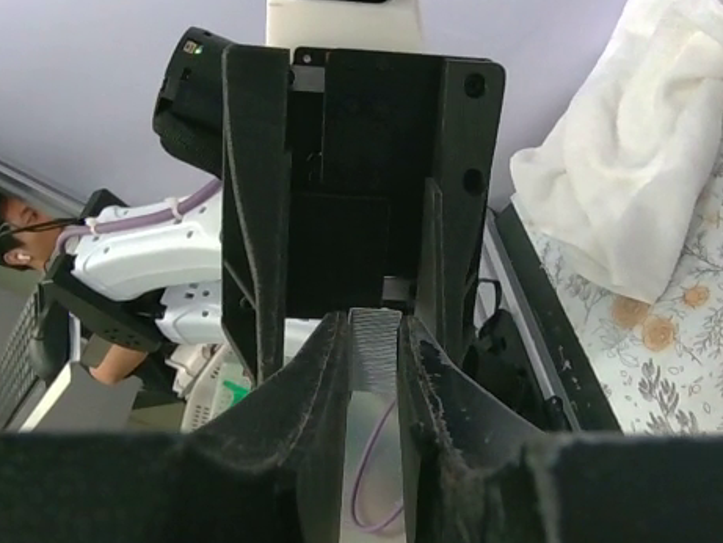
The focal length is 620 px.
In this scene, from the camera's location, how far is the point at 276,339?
0.172 metres

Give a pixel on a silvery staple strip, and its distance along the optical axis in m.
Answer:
(375, 339), 0.148 m

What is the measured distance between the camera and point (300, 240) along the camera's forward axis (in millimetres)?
223

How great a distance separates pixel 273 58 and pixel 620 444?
0.607ft

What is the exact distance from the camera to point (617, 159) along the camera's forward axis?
568 mm

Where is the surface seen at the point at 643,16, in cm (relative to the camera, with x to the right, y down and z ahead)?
(29.0, -26.1, 60.9)

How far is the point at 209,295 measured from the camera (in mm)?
501

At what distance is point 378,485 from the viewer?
67.7 cm

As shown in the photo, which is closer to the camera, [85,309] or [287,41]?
[287,41]

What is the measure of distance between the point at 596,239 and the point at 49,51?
0.597 metres

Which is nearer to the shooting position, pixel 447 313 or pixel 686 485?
pixel 686 485

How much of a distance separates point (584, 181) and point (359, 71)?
0.430 metres

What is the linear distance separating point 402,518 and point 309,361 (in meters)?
0.558

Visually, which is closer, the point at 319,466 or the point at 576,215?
the point at 319,466

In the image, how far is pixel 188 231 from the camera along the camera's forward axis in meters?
0.410

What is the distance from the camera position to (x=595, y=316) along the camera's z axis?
1.733 feet

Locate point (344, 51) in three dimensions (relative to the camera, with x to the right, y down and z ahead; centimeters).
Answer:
(-0.6, -7.5, 20.7)

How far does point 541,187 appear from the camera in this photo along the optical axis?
647 millimetres
